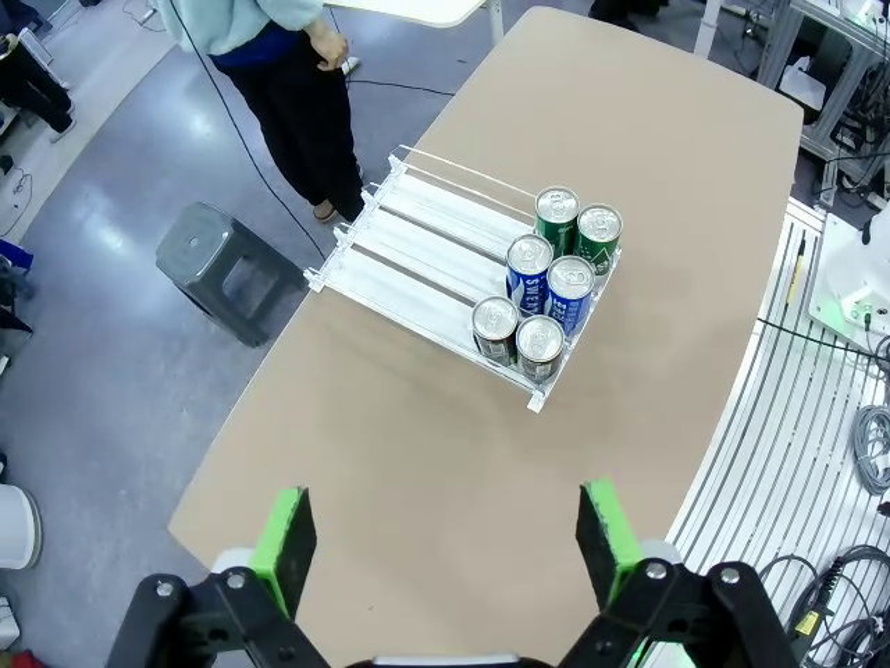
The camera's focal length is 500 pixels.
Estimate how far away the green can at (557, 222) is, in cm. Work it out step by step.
Physical size ≈ 4.6 cm
Endpoints: (536, 222), (576, 222)
Size in pixels = 576 - 536 = 40 px
Depth = focal length × physical size / size in pixels = 500 × 4.6 / 40 = 57.5 cm
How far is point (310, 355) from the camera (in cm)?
69.2
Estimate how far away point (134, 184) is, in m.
2.13
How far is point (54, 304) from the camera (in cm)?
196.8
